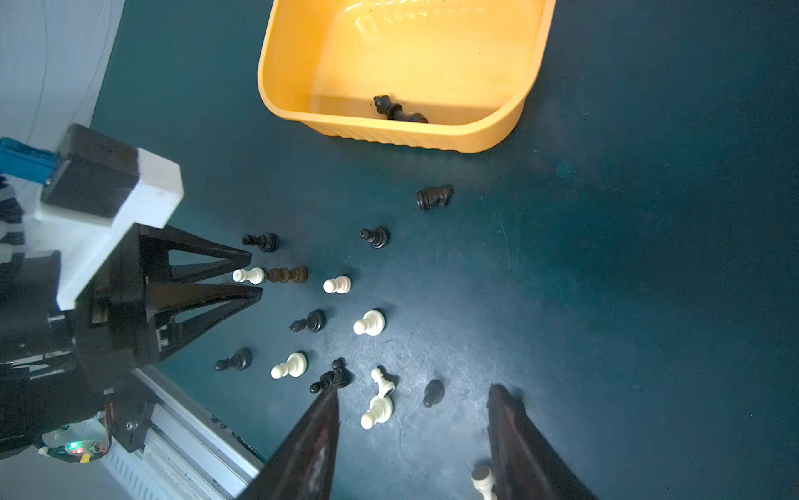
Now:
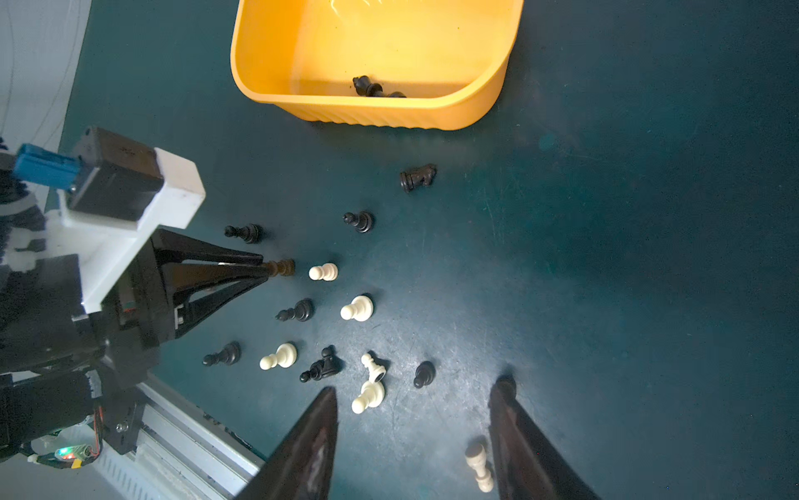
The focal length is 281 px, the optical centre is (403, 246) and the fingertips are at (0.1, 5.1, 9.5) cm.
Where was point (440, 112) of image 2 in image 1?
[459, 138]
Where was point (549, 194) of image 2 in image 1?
[565, 221]
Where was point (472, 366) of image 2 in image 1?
[482, 387]
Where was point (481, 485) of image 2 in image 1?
out of view
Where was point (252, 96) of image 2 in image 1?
[277, 112]
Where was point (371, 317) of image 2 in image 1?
[382, 332]
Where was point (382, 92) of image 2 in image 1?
[402, 112]
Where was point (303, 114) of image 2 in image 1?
[324, 129]
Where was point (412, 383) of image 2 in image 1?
[420, 401]
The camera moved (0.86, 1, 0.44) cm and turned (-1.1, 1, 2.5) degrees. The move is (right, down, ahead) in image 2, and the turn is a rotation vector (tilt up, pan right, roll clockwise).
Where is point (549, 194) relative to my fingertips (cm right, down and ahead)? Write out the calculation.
Same point in image 1: (565, 221)
Lens distortion: small, but non-square pixels can throw off triangulation
Estimated depth ≈ 22.2 cm
Right of the camera ≈ 11.6 cm
Down from the camera ≈ -3.8 cm
From the fingertips = (right, down, depth) − fingertips = (11.6, -3.8, 22.2) − (0.1, 5.1, 9.5) = (11.5, -8.9, 12.7) cm
Between the fingers? no
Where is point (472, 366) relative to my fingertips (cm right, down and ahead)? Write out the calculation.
Same point in image 1: (482, 387)
Lens distortion: small, but non-square pixels can throw off triangulation
Estimated depth ≈ 23.0 cm
Right of the camera ≈ 5.7 cm
Down from the camera ≈ 9.2 cm
From the fingertips = (right, down, depth) − fingertips = (5.7, 9.2, 23.0) − (0.1, 5.1, 9.5) = (5.6, 4.1, 13.5) cm
Between the fingers? no
